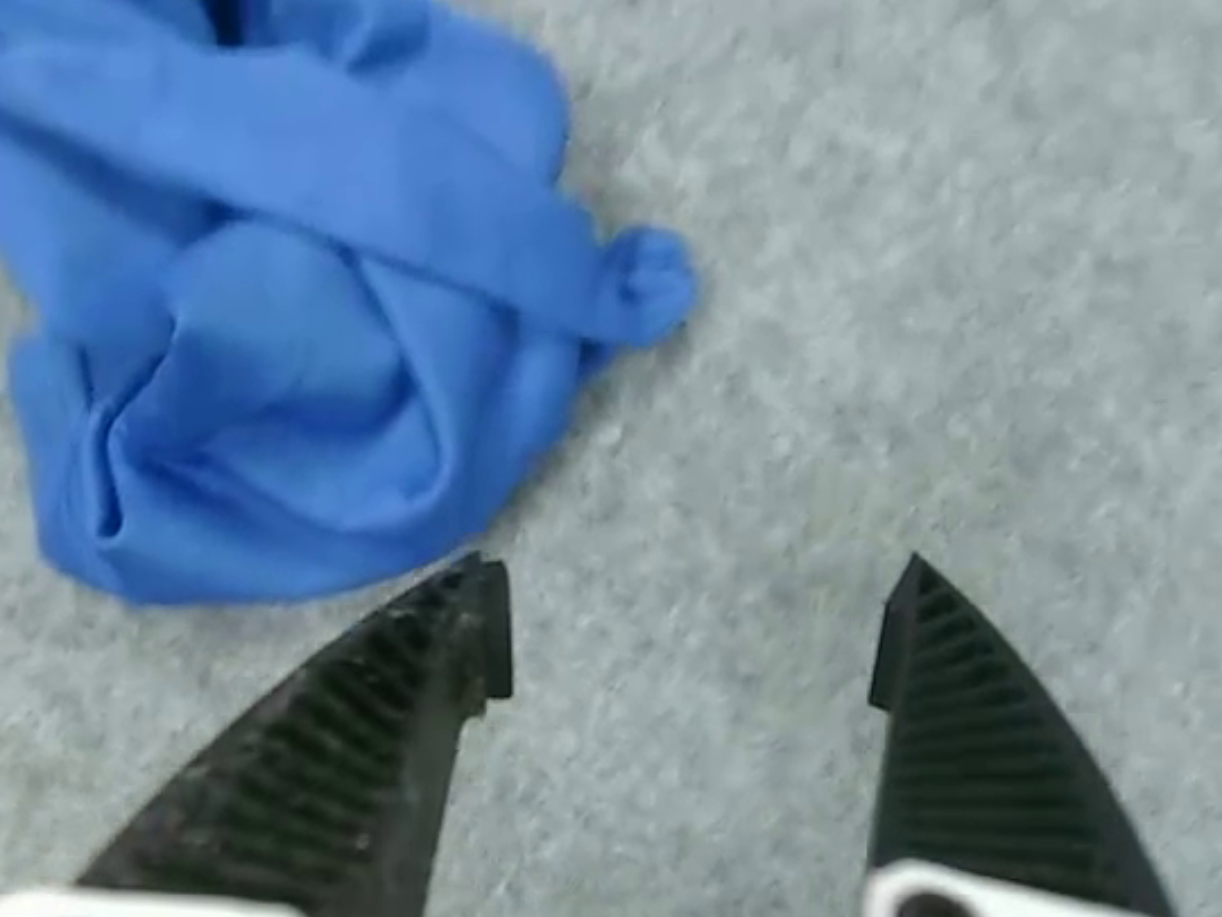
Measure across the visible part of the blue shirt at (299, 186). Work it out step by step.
Real size ~ 13.1 cm
Edge pixels: (19, 287), (564, 92)
Size in pixels = sqrt((564 - 19)**2 + (287 - 92)**2) = 579 px
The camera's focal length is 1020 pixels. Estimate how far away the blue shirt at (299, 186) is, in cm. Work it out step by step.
Distance = focal length * real size / size in pixels = 1020 * 13.1 / 579 = 23.1 cm
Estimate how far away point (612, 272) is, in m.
0.259
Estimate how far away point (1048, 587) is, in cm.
31.0
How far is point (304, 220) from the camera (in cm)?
21.6
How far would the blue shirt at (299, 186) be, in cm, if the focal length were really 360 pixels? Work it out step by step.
Distance = focal length * real size / size in pixels = 360 * 13.1 / 579 = 8.1 cm
